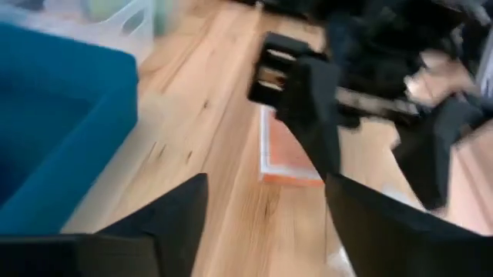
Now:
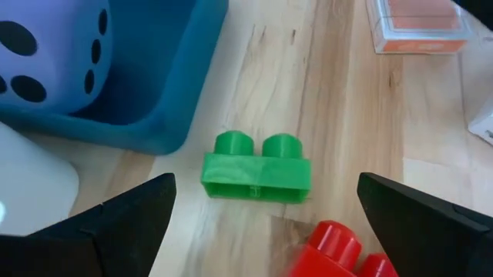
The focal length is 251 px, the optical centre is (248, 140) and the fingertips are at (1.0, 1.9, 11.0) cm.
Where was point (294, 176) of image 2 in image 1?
out of view
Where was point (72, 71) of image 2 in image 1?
out of view
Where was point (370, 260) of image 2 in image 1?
out of view
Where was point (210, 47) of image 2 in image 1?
[108, 151]
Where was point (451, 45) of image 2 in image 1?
[315, 184]
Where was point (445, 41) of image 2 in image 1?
[309, 181]
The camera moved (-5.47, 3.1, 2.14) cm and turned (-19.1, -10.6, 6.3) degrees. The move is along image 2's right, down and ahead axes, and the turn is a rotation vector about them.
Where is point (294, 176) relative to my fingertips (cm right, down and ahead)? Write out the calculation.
In image 1: out of view, so can't triangulate
Estimated depth ≈ 14.3 cm
Right of the camera = (x - centre x) · depth / focal length = (294 - 248) · 14.3 / 251 = 2.6 cm
Down from the camera = (y - centre y) · depth / focal length = (176 - 140) · 14.3 / 251 = 2.1 cm
From the fingertips = (right, down, depth) - fingertips = (2.6, 2.1, 14.3) - (1.0, 1.9, 11.0) = (1.6, 0.2, 3.3) cm
Between the fingers? no
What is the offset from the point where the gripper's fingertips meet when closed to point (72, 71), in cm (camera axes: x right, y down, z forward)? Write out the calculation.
In image 1: out of view, so can't triangulate
Estimated depth ≈ 14.6 cm
Right of the camera ≈ -10.4 cm
Down from the camera ≈ -4.1 cm
From the fingertips = (right, down, depth) - fingertips = (-10.4, -4.1, 14.6) - (1.0, 1.9, 11.0) = (-11.4, -6.0, 3.6) cm
Between the fingers? no
